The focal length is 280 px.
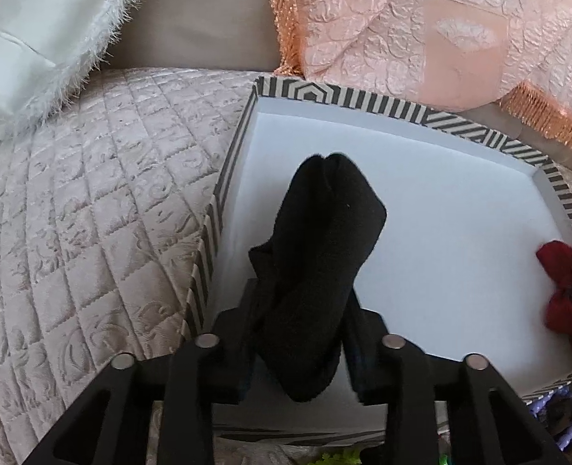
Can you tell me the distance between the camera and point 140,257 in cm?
14.7

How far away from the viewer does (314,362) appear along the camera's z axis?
0.092 metres

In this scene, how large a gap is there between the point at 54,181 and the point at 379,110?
274mm

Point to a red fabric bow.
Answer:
(561, 261)

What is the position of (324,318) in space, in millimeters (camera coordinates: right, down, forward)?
(12, 28, 88)

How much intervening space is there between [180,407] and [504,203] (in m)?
0.271

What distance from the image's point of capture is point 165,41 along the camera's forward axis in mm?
295

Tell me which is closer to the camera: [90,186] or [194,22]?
[90,186]

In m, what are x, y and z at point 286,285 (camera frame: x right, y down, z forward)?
(0.000, 0.018, 0.098)

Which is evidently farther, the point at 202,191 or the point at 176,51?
the point at 176,51

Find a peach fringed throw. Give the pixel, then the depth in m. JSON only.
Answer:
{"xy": [439, 13], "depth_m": 0.202}

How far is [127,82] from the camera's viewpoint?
0.263 meters

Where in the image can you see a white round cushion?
(34, 22)

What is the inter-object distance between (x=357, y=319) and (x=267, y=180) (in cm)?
11.6

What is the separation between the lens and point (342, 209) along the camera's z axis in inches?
3.70

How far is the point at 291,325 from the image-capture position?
89 millimetres

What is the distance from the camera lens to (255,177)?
18.1cm

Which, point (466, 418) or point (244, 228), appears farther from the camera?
point (244, 228)

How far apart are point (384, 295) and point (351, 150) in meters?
0.114

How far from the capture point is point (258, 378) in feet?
0.380
